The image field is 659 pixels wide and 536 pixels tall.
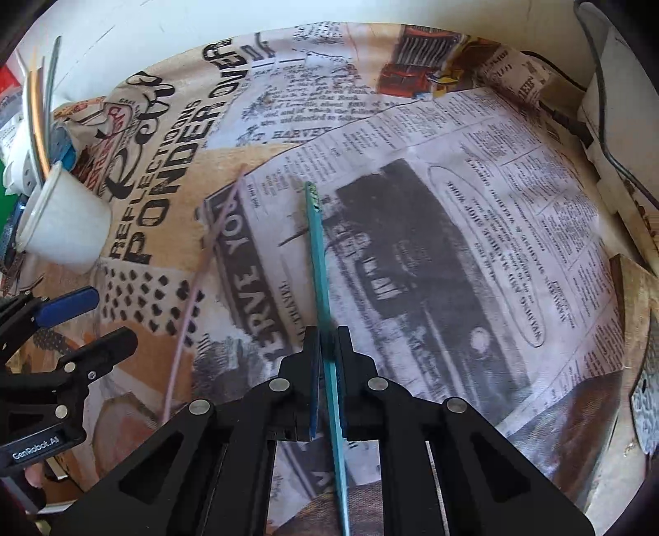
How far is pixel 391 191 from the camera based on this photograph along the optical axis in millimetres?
147

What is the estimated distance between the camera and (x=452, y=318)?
119 millimetres

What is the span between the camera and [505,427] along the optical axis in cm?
9.4

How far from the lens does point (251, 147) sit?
18.0 cm

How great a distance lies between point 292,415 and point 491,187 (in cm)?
17.6

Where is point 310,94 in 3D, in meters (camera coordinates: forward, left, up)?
(0.196, 0.011, 0.166)

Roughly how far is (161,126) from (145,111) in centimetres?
10.7

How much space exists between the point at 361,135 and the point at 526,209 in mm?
131

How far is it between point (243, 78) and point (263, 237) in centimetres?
23.4

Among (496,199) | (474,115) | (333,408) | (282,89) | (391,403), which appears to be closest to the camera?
(391,403)

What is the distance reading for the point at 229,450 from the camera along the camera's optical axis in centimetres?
5.0

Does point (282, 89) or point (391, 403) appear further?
point (282, 89)

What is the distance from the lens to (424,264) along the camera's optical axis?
130 millimetres

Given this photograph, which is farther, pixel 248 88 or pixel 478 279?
pixel 248 88

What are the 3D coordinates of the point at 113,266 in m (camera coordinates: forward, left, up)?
(0.171, 0.185, 0.006)

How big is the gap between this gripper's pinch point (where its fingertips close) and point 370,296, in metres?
0.03

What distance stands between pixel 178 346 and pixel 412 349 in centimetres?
13.8

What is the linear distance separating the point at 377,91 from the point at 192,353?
254mm

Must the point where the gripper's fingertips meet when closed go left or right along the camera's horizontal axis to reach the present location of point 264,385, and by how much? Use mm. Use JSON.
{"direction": "left", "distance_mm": 20}

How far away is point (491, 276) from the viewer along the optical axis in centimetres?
12.2

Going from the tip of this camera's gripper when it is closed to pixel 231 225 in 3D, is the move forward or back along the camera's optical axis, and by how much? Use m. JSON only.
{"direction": "forward", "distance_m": 0.029}

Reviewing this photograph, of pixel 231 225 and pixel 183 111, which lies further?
pixel 183 111

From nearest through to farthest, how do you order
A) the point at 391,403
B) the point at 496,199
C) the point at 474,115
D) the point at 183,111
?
the point at 391,403 → the point at 496,199 → the point at 474,115 → the point at 183,111

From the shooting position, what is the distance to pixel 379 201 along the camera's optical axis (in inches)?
5.74

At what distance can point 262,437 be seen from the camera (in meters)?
0.06

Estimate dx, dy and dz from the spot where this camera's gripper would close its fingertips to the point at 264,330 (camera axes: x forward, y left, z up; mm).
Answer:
(4, 32, 5)

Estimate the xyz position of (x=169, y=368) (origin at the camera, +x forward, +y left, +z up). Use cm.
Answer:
(13.4, 9.8, -6.2)
